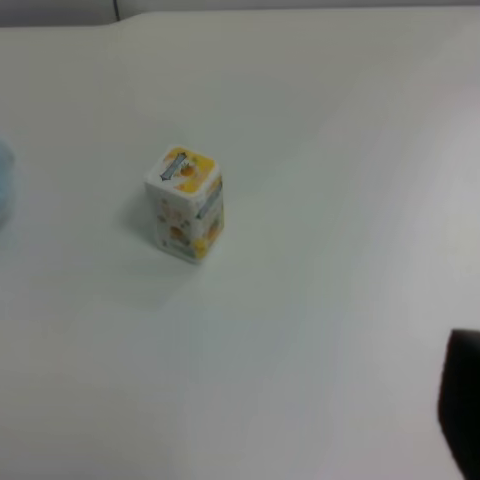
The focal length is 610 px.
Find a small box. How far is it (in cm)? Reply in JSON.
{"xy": [184, 184], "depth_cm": 39.1}
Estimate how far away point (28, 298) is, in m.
0.434
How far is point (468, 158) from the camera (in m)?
0.511
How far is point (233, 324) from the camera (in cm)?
42.0
